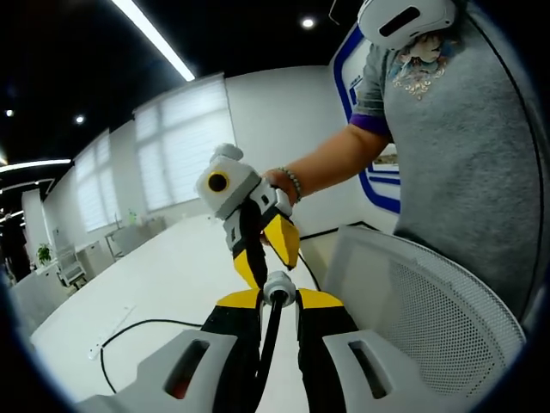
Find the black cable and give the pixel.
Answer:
[268, 340]

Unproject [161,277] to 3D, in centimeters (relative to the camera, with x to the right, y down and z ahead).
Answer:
(-47.0, 28.0, 59.2)

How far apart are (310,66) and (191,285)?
3.085 m

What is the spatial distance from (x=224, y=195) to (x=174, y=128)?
283.8 cm

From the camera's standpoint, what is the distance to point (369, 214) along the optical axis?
2.393 metres

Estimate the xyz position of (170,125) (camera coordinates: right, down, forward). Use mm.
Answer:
(-1678, -1302, 2274)

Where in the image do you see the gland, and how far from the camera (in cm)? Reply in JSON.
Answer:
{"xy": [277, 288], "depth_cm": 11.5}

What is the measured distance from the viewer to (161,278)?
0.588 metres

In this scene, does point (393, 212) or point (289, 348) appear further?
point (393, 212)

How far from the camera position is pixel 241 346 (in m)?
0.054

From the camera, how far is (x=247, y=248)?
17.9 cm

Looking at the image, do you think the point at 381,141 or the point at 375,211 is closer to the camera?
the point at 381,141

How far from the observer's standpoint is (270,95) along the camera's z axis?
7.448ft

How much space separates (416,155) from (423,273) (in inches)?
6.47

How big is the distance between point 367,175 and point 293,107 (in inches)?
55.27

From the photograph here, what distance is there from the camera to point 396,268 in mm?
226

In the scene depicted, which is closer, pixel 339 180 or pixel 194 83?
pixel 339 180

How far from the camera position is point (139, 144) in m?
2.290

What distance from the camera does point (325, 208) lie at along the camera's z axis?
2608 millimetres
